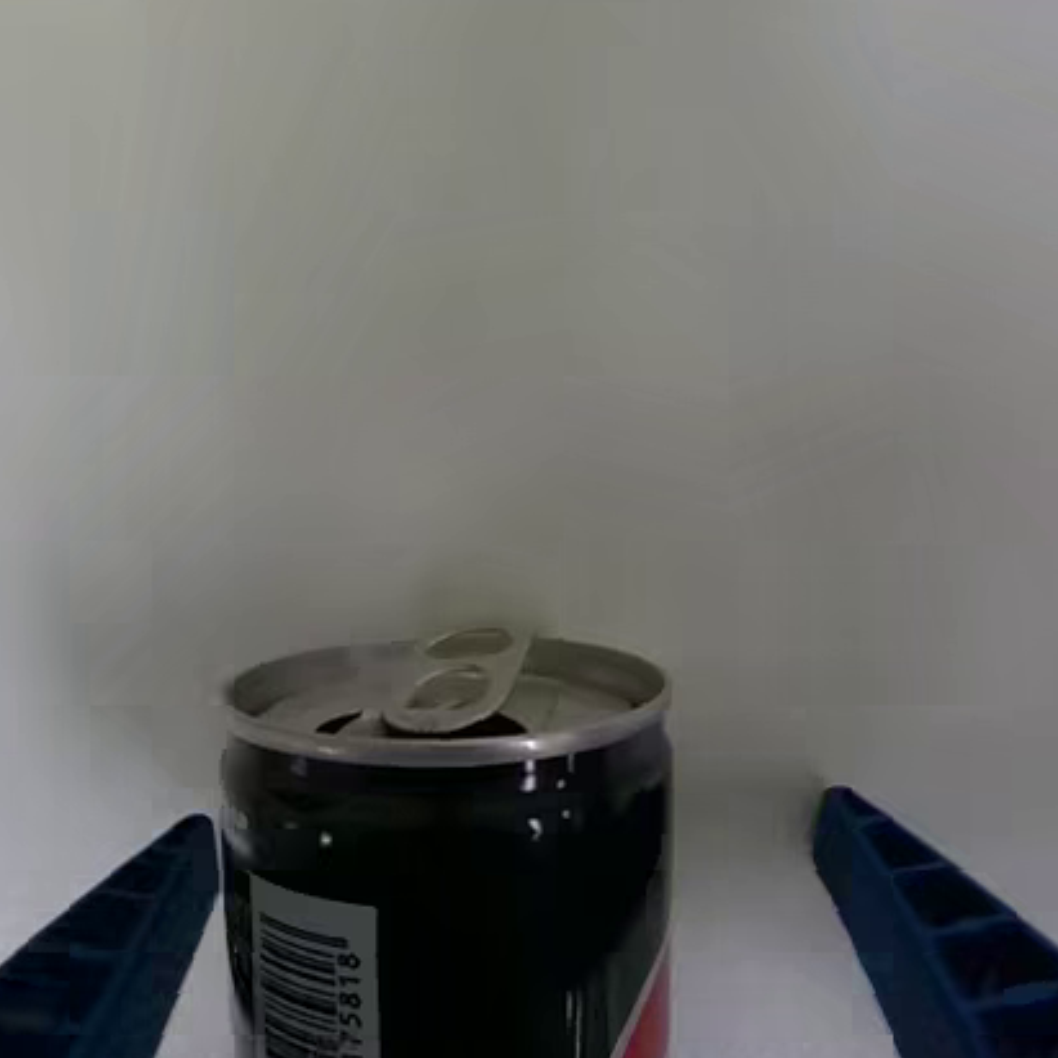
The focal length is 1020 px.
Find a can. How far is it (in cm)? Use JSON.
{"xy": [444, 1005], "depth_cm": 9.6}
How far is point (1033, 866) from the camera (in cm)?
13.6
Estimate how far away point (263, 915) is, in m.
0.101
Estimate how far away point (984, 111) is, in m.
0.127
